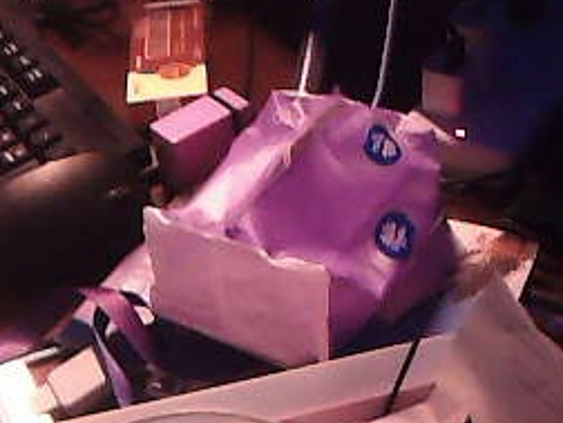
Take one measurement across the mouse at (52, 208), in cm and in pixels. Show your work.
True size ~ 6.5 cm
Edges: (52, 160), (52, 285)
Size in the image = 285 - 160 = 125 px
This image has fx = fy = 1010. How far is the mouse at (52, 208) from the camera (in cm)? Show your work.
Depth = focal length * true size / size in the image = 1010 * 6.5 / 125 = 52.5 cm
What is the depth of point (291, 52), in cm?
70.4
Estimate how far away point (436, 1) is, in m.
0.64
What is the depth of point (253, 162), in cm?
46.7
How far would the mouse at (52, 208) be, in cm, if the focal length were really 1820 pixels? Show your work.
Depth = focal length * true size / size in the image = 1820 * 6.5 / 125 = 94.6 cm
